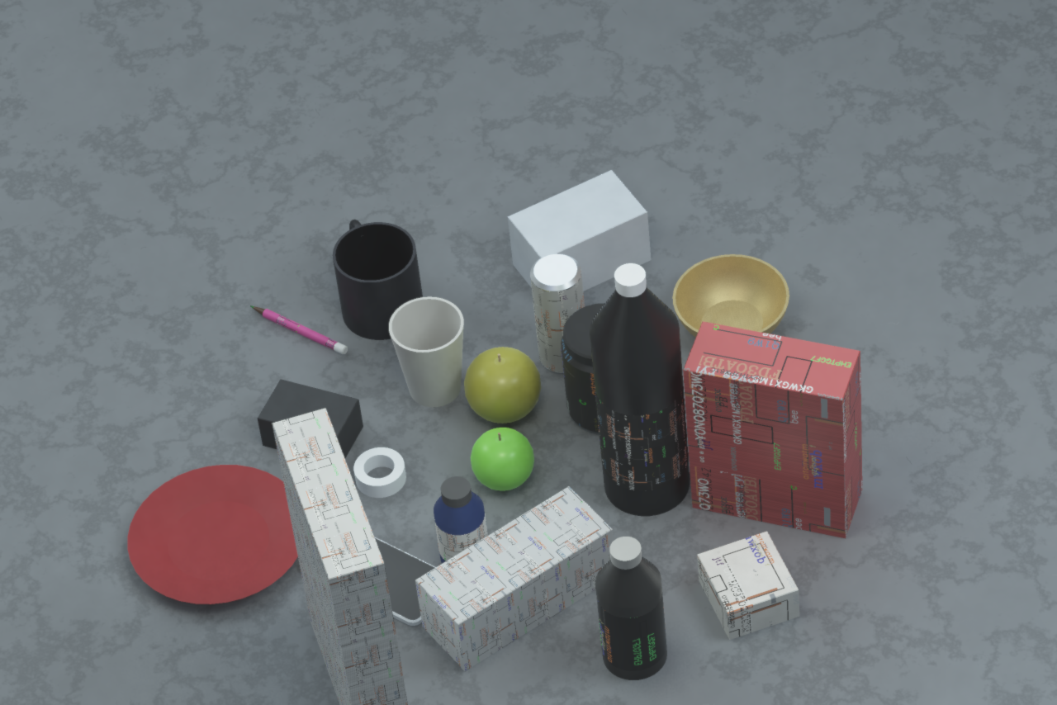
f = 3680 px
How far into the scene is point (1026, 450), counting from the camera? -> Close to 3.77 m.
Which is closer: the box at (339, 565), point (383, 229)? -> It looks like the box at (339, 565) is nearer.
Is point (603, 183) farther from the camera than point (344, 546)? -> yes
